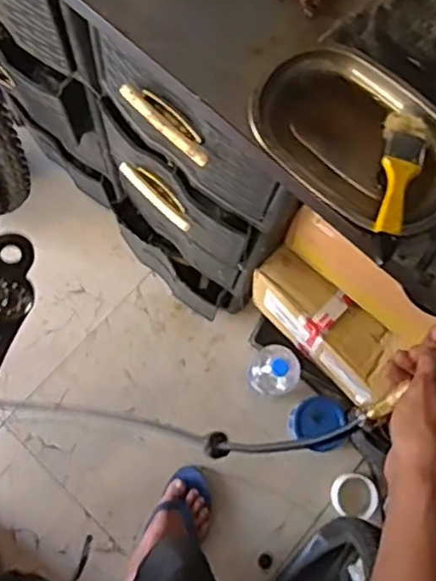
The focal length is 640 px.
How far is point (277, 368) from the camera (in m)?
1.202
